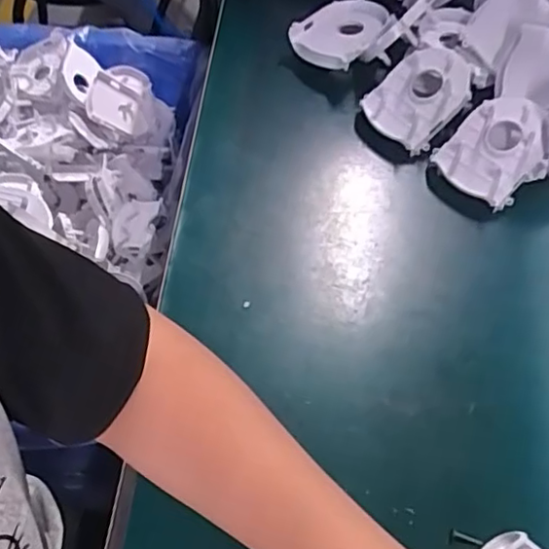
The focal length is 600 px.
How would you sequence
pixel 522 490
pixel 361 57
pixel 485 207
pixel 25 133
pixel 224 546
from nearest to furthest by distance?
pixel 224 546 → pixel 522 490 → pixel 485 207 → pixel 361 57 → pixel 25 133

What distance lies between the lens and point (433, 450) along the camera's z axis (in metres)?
0.388

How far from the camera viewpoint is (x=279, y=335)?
423mm

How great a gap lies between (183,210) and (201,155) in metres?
0.059

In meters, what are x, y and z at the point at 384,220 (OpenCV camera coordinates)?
(0.082, -0.039, 0.486)

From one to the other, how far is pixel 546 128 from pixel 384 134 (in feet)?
0.388

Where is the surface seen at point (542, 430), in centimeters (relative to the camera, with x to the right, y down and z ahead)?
(17.2, 10.3, 40.0)

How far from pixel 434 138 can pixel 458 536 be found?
31.2 cm

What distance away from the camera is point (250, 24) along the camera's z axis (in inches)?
24.48

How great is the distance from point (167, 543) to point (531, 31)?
458 mm

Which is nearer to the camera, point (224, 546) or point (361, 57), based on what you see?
point (224, 546)

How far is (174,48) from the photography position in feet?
2.621

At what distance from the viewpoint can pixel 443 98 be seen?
517 millimetres

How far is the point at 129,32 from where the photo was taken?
0.791m

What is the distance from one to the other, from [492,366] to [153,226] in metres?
0.367

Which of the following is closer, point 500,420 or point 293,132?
point 500,420

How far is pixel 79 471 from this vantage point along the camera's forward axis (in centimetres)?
61.1

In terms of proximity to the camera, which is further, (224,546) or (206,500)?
(224,546)

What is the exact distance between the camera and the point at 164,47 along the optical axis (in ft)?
2.620

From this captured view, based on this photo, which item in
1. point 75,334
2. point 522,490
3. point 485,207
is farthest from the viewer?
point 485,207

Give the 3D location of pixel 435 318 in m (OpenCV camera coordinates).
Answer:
(0.114, 0.034, 0.445)

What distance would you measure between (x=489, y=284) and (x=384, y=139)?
0.494 feet

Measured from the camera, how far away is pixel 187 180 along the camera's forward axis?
498 mm
